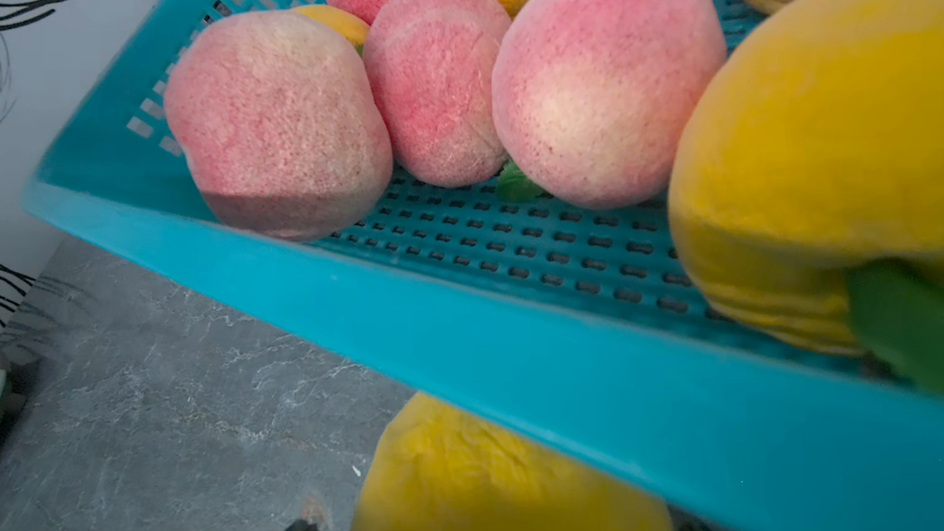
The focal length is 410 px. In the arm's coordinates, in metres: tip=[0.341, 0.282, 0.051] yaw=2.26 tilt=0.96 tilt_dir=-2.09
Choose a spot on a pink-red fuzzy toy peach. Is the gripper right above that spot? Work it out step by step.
Pink-red fuzzy toy peach: at (276, 124)
Where the gripper would land: (520, 496)
Error right in the image ≈ -0.066 m
Error up in the image ≈ 0.097 m
Image right, in the arm's axes = (cos(yaw), sin(yaw)) = (cos(2.26), sin(2.26)) = (-0.636, 0.772)
Image up, in the arm's axes = (-sin(yaw), cos(yaw)) = (-0.772, -0.636)
Move = error right × image right + error up × image up = -0.066 × (-0.636, 0.772) + 0.097 × (-0.772, -0.636) = (-0.033, -0.113) m
Goal = tip + move = (0.341, 0.282) + (-0.033, -0.113) = (0.308, 0.169) m
Distance to move = √((-0.033)² + (-0.113)²) = 0.118 m
Lined up (within 0.02 m)? 0.118 ≥ 0.02, so no
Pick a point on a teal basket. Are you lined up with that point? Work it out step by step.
Teal basket: at (684, 396)
Where the gripper would land: (520, 496)
Error right in the image ≈ 0.042 m
Error up in the image ≈ 0.013 m
Image right, in the arm's axes = (cos(yaw), sin(yaw)) = (cos(2.26), sin(2.26)) = (-0.636, 0.772)
Image up, in the arm's axes = (-sin(yaw), cos(yaw)) = (-0.772, -0.636)
Move = error right × image right + error up × image up = 0.042 × (-0.636, 0.772) + 0.013 × (-0.772, -0.636) = (-0.037, 0.024) m
Goal = tip + move = (0.341, 0.282) + (-0.037, 0.024) = (0.304, 0.306) m
Distance to move = √((-0.037)² + 0.024²) = 0.044 m
Lined up (within 0.02 m)? 0.044 ≥ 0.02, so no
